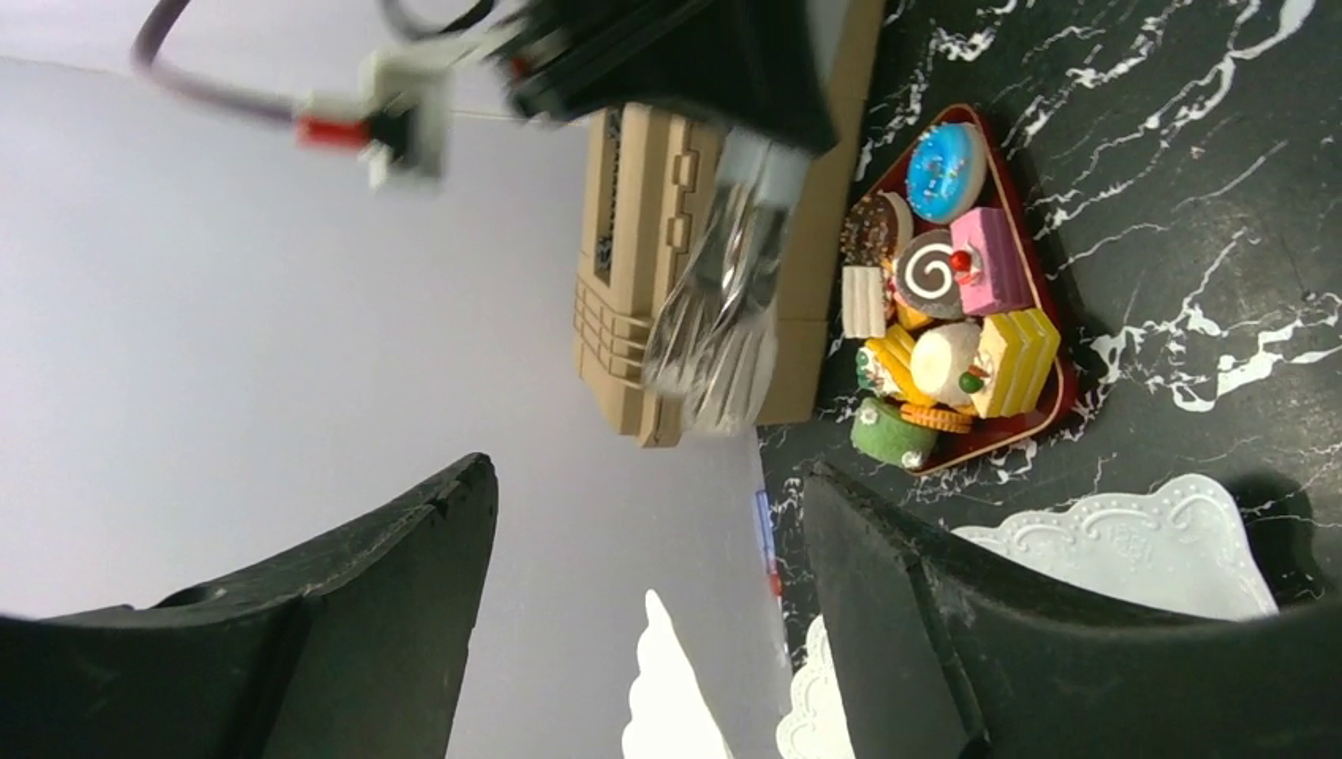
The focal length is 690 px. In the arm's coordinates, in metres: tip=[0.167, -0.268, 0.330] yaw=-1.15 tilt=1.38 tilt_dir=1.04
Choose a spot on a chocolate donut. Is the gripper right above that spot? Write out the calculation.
Chocolate donut: pixel (924, 275)
Spot straight below the gripper: right of the image
Gap right in the image ≈ -0.242 m
Gap up in the image ≈ 0.110 m
Image right, in the arm's axes = (cos(yaw), sin(yaw)) = (cos(-1.15), sin(-1.15)) = (0.408, -0.913)
Image up, in the arm's axes = (-sin(yaw), cos(yaw)) = (0.913, 0.408)
Move = gap right * image right + gap up * image up = -0.242 * (0.408, -0.913) + 0.110 * (0.913, 0.408) = (0.002, 0.266) m
Goal = tip + move = (0.167, -0.268) + (0.002, 0.266) = (0.169, -0.002) m
Length of the move = sqrt(0.002^2 + 0.266^2) = 0.266 m
Lined up (within 0.02 m)? 0.266 >= 0.02, so no
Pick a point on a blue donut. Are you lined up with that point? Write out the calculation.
Blue donut: pixel (943, 182)
Spot straight below the gripper: right of the image
Gap right in the image ≈ -0.231 m
Gap up in the image ≈ 0.174 m
Image right, in the arm's axes = (cos(yaw), sin(yaw)) = (cos(-1.15), sin(-1.15)) = (0.408, -0.913)
Image up, in the arm's axes = (-sin(yaw), cos(yaw)) = (0.913, 0.408)
Move = gap right * image right + gap up * image up = -0.231 * (0.408, -0.913) + 0.174 * (0.913, 0.408) = (0.065, 0.282) m
Goal = tip + move = (0.167, -0.268) + (0.065, 0.282) = (0.232, 0.014) m
Length of the move = sqrt(0.065^2 + 0.282^2) = 0.289 m
Lined up (within 0.02 m)? 0.289 >= 0.02, so no
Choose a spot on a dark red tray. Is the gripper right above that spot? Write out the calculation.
Dark red tray: pixel (994, 434)
Spot straight below the gripper: right of the image
Gap right in the image ≈ -0.223 m
Gap up in the image ≈ 0.001 m
Image right, in the arm's axes = (cos(yaw), sin(yaw)) = (cos(-1.15), sin(-1.15)) = (0.408, -0.913)
Image up, in the arm's axes = (-sin(yaw), cos(yaw)) = (0.913, 0.408)
Move = gap right * image right + gap up * image up = -0.223 * (0.408, -0.913) + 0.001 * (0.913, 0.408) = (-0.090, 0.204) m
Goal = tip + move = (0.167, -0.268) + (-0.090, 0.204) = (0.077, -0.064) m
Length of the move = sqrt((-0.090)^2 + 0.204^2) = 0.223 m
Lined up (within 0.02 m)? 0.223 >= 0.02, so no
